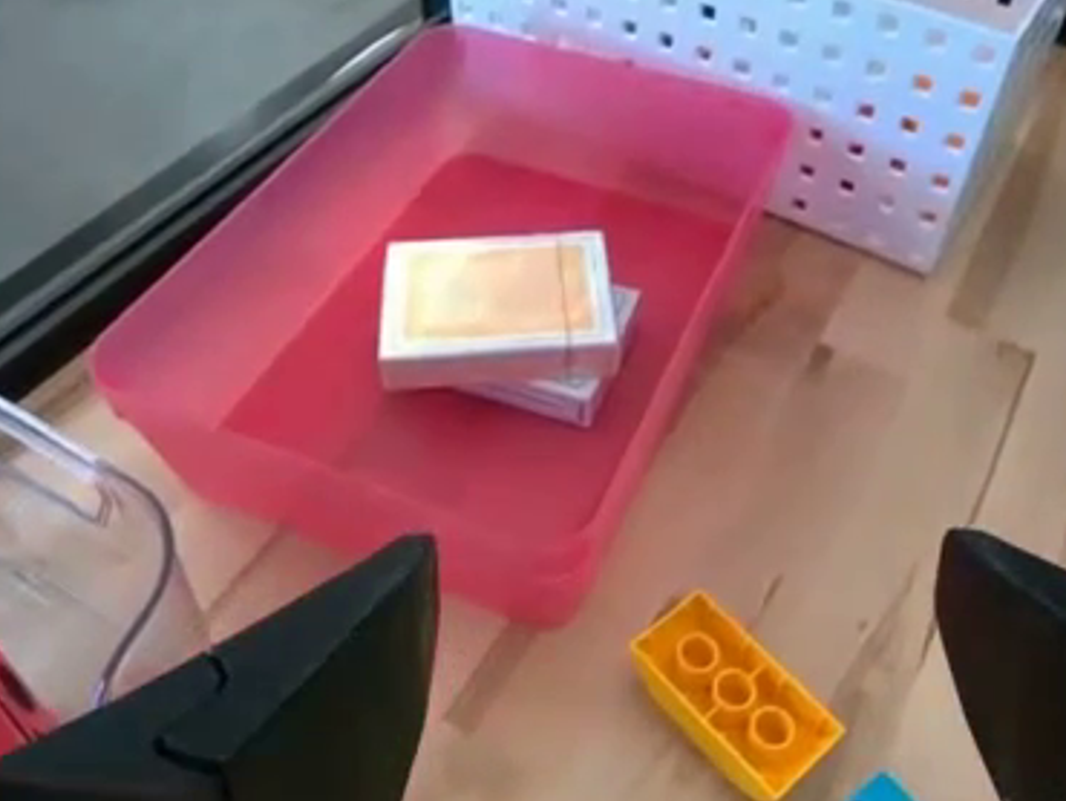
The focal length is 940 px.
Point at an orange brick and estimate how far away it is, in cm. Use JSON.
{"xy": [741, 701], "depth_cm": 29.3}
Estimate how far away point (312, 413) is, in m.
0.381
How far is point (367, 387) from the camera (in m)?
0.391
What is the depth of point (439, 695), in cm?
30.8
